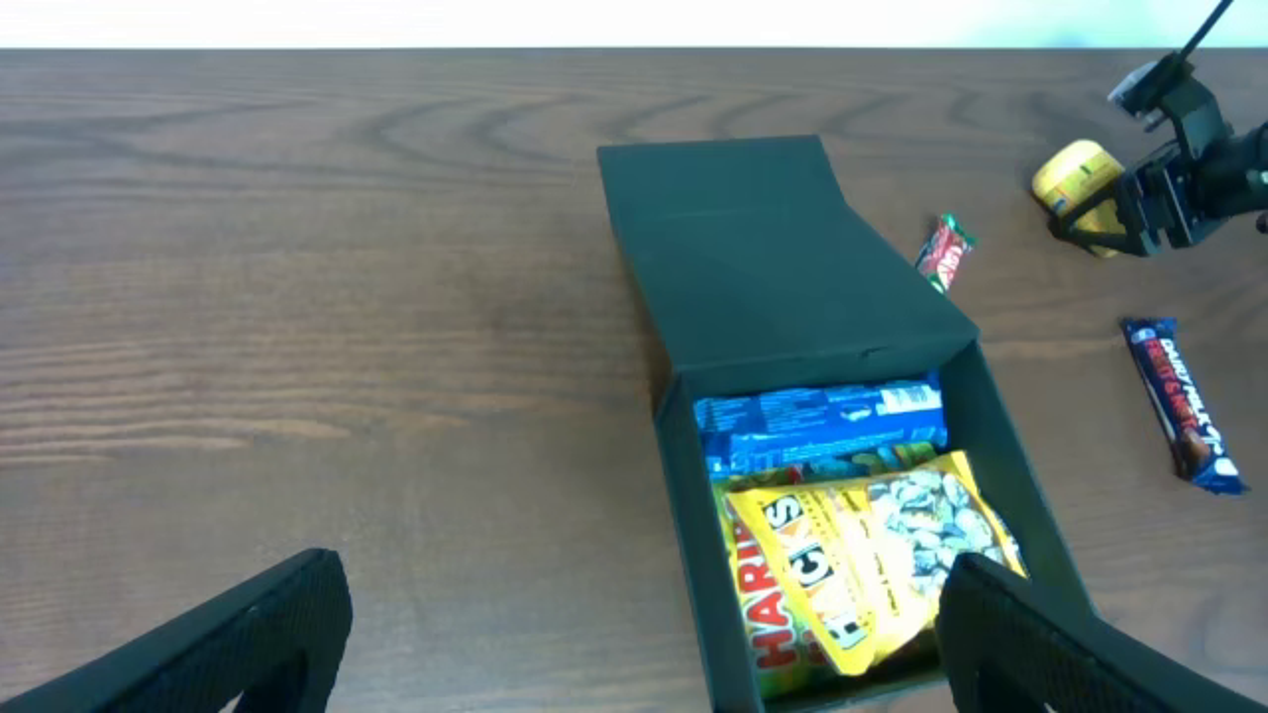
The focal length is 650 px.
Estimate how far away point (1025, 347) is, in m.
0.499
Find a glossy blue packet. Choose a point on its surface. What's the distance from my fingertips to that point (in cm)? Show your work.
Where the fingertips would meet: pixel (632, 585), depth ≈ 9.5 cm
Glossy blue packet: pixel (1203, 462), depth ≈ 45.0 cm
Ahead = object depth - fingertip depth = 45.0 - 9.5 = 35.5 cm
Right of the fingertips ≈ 40.0 cm
Down from the fingertips ≈ 4.0 cm
Total distance = sqrt(ahead^2 + right^2 + down^2) = sqrt(35.5^2 + 40.0^2 + 4.0^2) = 53.6 cm
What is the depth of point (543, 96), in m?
0.547
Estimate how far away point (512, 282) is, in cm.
46.5
